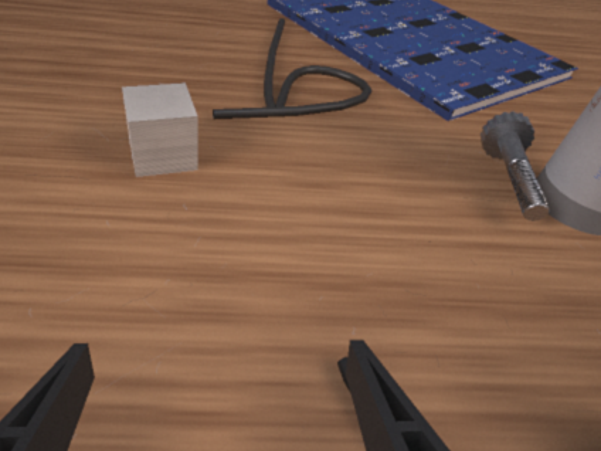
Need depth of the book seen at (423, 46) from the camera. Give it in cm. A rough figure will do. Depth: 40 cm.
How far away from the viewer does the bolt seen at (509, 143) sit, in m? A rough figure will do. It's 0.28 m away.
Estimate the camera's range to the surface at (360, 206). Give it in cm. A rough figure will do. Roughly 25 cm from the viewpoint.
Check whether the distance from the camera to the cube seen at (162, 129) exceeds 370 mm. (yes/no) No
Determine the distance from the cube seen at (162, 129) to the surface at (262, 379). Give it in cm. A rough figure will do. Roughly 13 cm in a straight line.
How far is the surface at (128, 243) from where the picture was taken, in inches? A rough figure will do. Maybe 8 in.
